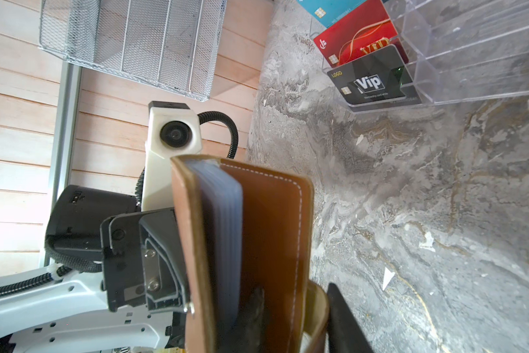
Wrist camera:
<question>Hand placement for shoving the red credit card @ (365,30) toward the gripper: left or right side of it, from the camera's view?</question>
<answer>Right.</answer>
<question>To set a cup down as far from the black card @ (369,80) as possible, which side of the image should it go on, left or right?</question>
<answer>Left.</answer>
<question>The black card @ (369,80) sits toward which compass direction, east or west, if this photo was taken with the camera level and looking south?</question>
<answer>West.</answer>
